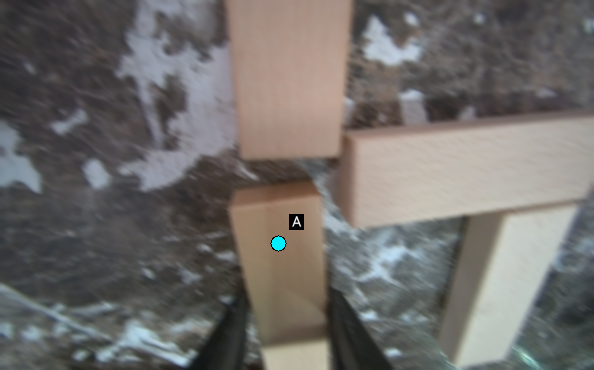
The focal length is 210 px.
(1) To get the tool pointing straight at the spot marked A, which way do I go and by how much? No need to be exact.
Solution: 0.00 m left; 0.04 m up
